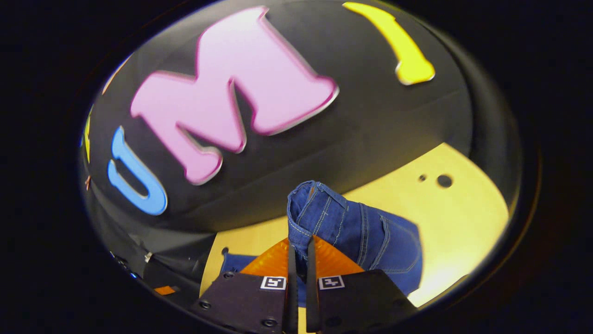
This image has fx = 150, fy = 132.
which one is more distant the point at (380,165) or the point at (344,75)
the point at (380,165)

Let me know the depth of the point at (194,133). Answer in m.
0.237 m

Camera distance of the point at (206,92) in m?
0.188 m

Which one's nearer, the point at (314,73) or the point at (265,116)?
the point at (314,73)

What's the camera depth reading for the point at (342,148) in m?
0.312 m

